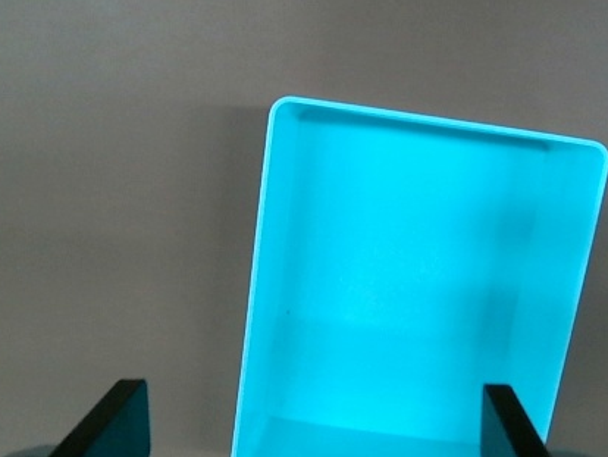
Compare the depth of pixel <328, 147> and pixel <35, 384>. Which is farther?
pixel <35, 384>
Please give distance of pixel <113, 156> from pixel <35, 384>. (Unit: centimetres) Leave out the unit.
23.3
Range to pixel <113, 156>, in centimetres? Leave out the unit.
50.8
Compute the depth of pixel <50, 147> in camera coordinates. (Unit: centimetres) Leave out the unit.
51.3
